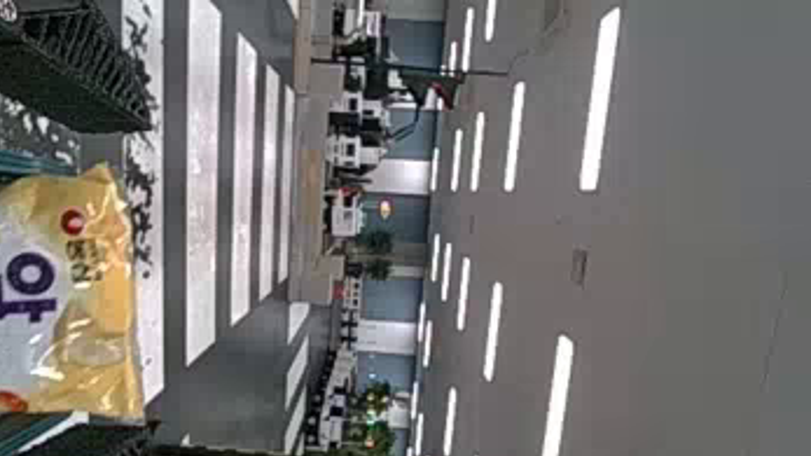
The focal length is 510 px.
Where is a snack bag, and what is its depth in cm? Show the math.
Pixel: (24, 244)
Edges: (28, 178), (28, 410)
Size in the image = 410 - 178 = 232 px
Physical size: about 15.7 cm
Depth = focal length * physical size / size in the image = 510 * 15.7 / 232 = 34.5 cm
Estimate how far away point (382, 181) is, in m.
13.393
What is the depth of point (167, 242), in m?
2.745
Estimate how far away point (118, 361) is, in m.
0.367
